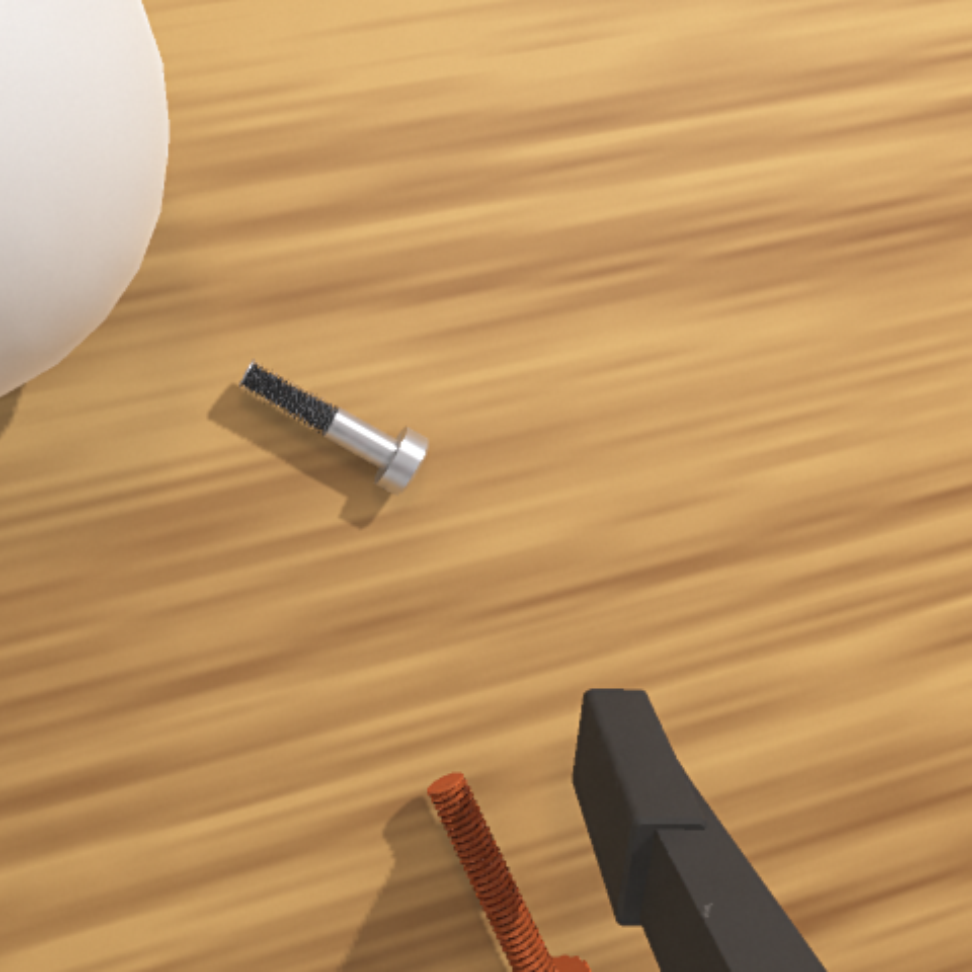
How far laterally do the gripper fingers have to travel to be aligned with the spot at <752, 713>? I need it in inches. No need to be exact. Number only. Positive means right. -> +3
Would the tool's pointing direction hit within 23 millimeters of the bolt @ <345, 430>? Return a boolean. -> False
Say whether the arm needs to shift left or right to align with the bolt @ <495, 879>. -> right
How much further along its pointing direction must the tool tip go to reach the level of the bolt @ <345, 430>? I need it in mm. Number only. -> 28
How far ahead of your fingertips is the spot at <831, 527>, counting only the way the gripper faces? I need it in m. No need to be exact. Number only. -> 0.04
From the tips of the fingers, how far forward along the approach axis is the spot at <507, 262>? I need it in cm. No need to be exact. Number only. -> 5
